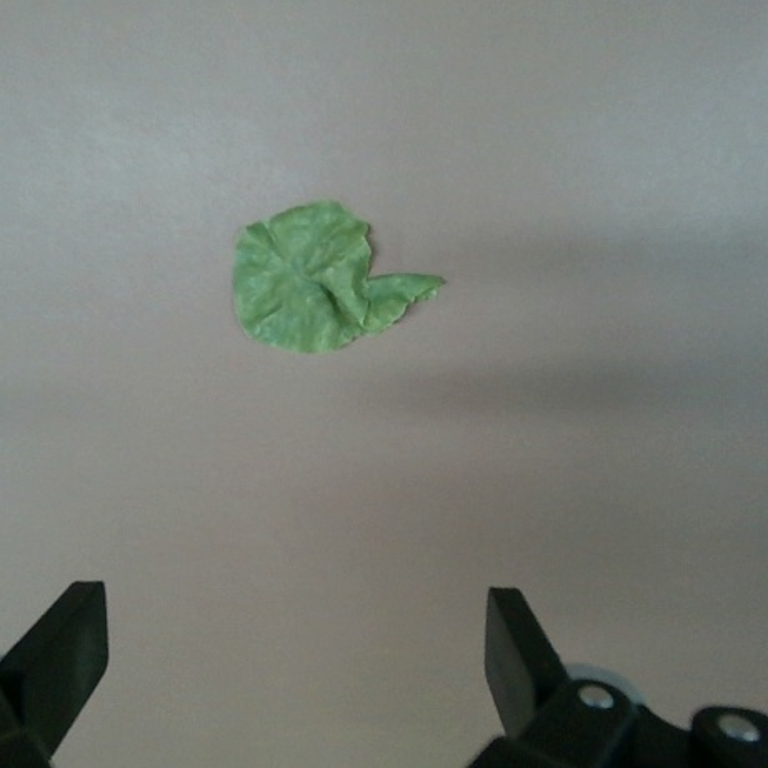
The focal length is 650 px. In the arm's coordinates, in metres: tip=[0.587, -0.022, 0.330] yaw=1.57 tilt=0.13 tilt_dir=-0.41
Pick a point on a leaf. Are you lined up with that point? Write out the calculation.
Leaf: pixel (305, 294)
Where the gripper would land: (347, 366)
Error right in the picture ≈ -0.029 m
Error up in the picture ≈ 0.056 m
Picture right, in the arm's axes = (cos(yaw), sin(yaw)) = (cos(1.57), sin(1.57)) = (0.001, 1.000)
Picture up, in the arm's axes = (-sin(yaw), cos(yaw)) = (-1.000, 0.001)
Move = error right · picture right + error up · picture up = -0.029 · (0.001, 1.000) + 0.056 · (-1.000, 0.001) = (-0.056, -0.029) m
Goal = tip + move = (0.587, -0.022) + (-0.056, -0.029) = (0.531, -0.051) m
Distance to move = √((-0.056)² + (-0.029)²) = 0.063 m
Lined up (within 0.02 m)? 0.063 ≥ 0.02, so no
